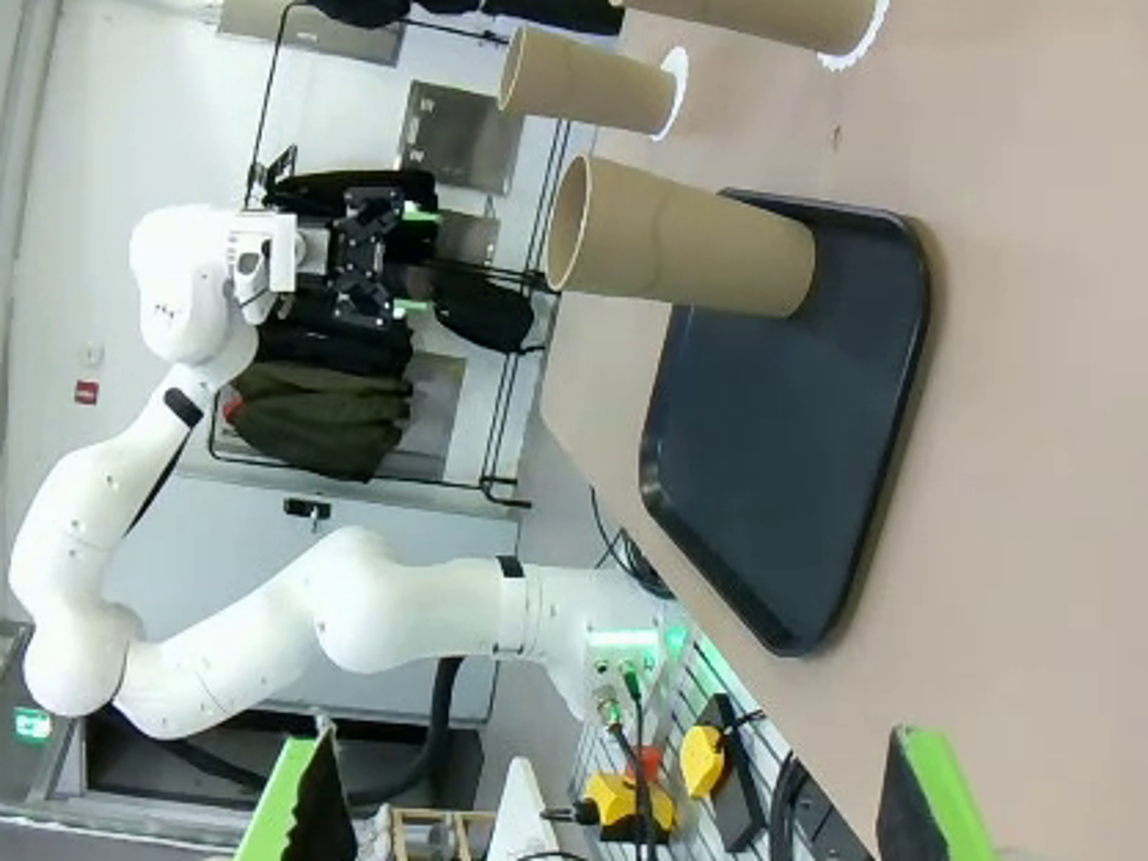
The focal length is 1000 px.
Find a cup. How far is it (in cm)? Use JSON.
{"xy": [634, 232], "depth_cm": 56.7}
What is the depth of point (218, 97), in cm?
381.8
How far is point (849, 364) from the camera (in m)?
0.56
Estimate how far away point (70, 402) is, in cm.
401.9
